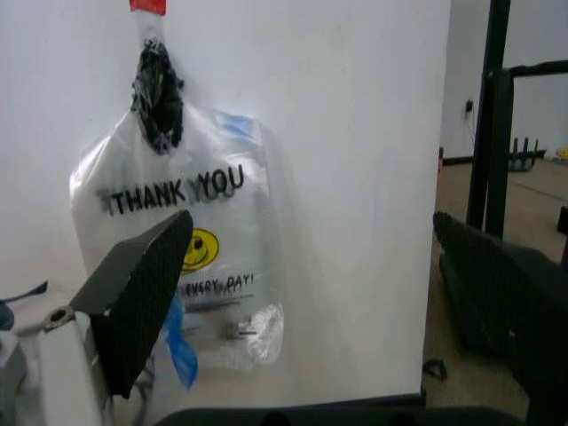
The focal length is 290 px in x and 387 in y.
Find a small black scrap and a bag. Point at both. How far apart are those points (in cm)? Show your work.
Small black scrap: at (156, 104), depth: about 46.7 cm
Bag: at (174, 155), depth: about 49.0 cm
Difference in the image plane: about 6.3 cm
Depth difference = 49.0 - 46.7 = 2.3 cm
Straight-line distance = sqrt(difference in the image plane^2 + depth difference^2) = sqrt(6.3^2 + 2.3^2) = 6.7 cm
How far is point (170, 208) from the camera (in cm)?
50.7
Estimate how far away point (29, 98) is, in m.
0.491
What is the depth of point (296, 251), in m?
0.574
